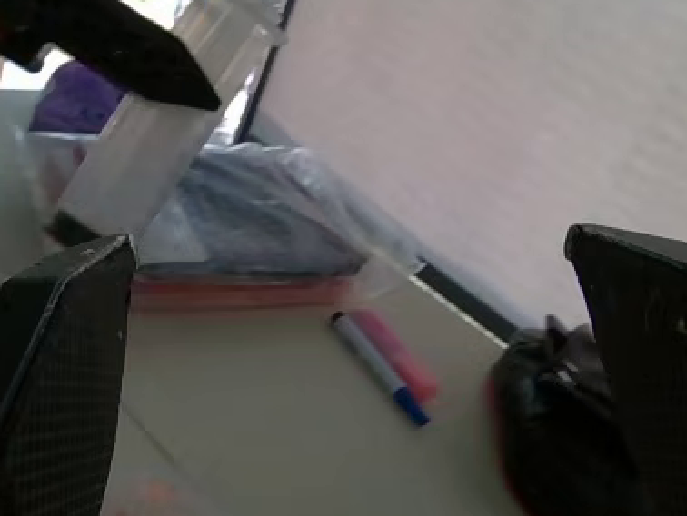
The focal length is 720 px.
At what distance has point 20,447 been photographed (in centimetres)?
6.1

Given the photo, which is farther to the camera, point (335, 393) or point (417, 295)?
point (417, 295)

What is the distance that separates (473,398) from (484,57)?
0.431 meters

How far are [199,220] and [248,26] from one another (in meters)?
0.247

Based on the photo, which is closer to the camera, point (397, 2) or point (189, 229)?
point (189, 229)

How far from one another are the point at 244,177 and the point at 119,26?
334 millimetres

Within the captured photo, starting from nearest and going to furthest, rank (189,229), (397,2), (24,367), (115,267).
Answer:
1. (24,367)
2. (115,267)
3. (189,229)
4. (397,2)

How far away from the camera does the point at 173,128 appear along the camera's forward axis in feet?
1.078

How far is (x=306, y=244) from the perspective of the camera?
0.601 meters

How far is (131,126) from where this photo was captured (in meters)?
0.326

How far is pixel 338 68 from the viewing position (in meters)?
0.976

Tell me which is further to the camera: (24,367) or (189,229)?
(189,229)

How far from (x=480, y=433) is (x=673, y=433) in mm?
535

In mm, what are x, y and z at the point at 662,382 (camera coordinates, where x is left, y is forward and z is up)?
(-35, 83, -14)

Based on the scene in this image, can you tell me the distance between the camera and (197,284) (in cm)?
52.8

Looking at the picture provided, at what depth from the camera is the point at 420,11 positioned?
894mm

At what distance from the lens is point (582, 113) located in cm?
81.0

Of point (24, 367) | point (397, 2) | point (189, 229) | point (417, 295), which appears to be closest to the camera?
point (24, 367)

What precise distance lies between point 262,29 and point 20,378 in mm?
299

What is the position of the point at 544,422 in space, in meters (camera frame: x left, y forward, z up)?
(-0.145, 0.536, -0.119)

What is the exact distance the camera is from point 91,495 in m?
0.079

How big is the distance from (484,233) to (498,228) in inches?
0.81

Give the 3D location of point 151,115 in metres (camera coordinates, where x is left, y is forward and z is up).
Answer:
(0.089, 0.323, 0.066)
